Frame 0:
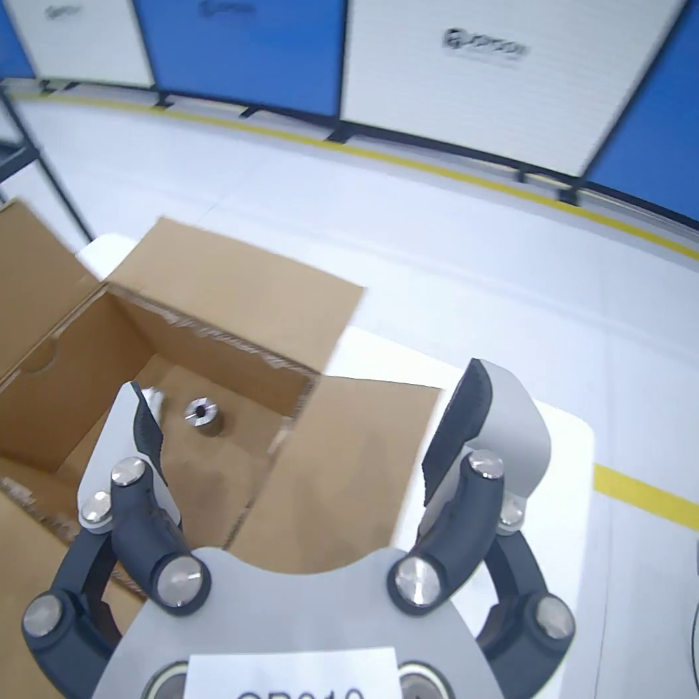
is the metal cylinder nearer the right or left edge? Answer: left
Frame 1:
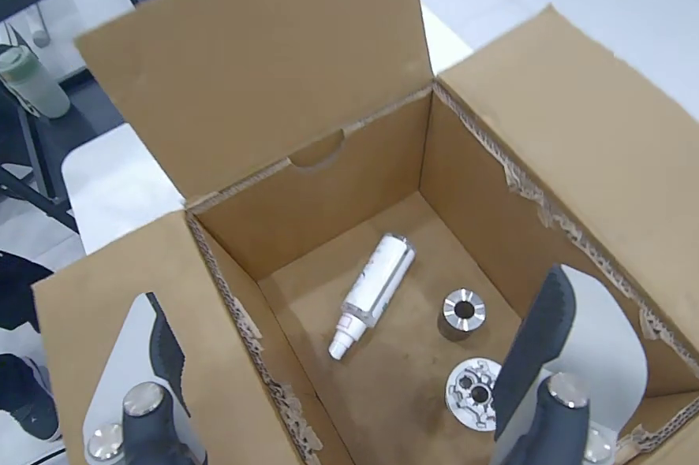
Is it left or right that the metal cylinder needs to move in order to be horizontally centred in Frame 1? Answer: left
